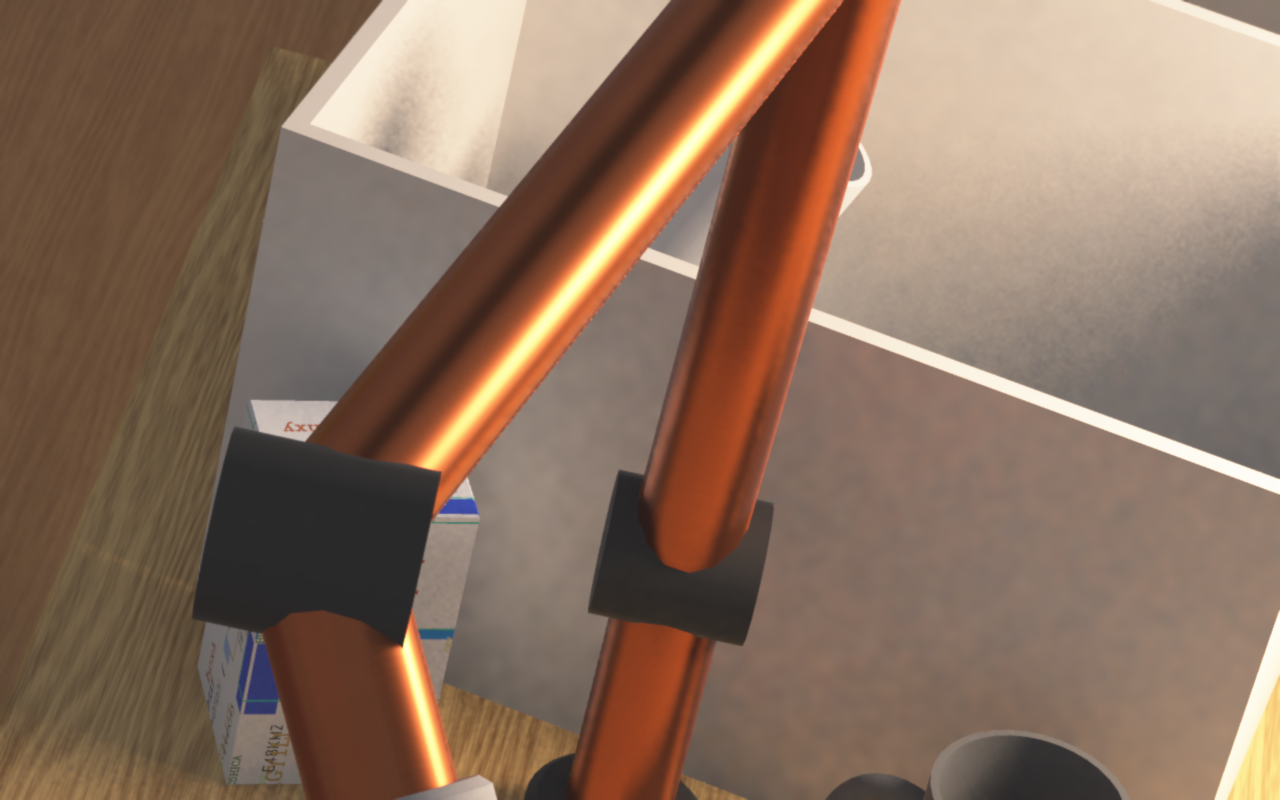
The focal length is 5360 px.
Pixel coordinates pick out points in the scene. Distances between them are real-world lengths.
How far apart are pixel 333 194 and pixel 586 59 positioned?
0.308 metres

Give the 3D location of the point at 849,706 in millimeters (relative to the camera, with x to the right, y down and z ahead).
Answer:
(79, 115, 2013)

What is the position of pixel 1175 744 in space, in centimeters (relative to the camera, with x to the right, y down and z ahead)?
(19.7, 12.7, 197.2)

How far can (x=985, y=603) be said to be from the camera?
196.7cm

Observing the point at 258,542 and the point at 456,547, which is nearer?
the point at 258,542

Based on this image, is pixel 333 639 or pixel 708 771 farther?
pixel 708 771

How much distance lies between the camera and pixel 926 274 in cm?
225.5

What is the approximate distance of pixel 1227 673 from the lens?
194.8cm

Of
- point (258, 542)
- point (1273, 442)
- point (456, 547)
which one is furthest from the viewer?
point (1273, 442)

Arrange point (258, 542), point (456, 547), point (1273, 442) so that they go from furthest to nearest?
point (1273, 442), point (456, 547), point (258, 542)

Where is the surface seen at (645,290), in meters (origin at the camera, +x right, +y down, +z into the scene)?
(0.002, -0.040, 1.945)

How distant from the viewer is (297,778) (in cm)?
200.7

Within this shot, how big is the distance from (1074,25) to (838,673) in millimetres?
318

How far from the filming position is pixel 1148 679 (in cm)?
196.1

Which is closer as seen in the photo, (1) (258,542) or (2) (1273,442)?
(1) (258,542)

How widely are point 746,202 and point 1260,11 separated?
2.220m

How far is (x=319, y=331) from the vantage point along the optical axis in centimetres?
200.4

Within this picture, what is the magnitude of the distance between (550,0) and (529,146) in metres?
0.073

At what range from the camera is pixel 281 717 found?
1986mm

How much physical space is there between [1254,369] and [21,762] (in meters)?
0.559

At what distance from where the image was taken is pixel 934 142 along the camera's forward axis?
7.283ft

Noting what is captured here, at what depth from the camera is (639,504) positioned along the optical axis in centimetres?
188.8

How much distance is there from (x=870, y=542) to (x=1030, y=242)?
295 millimetres
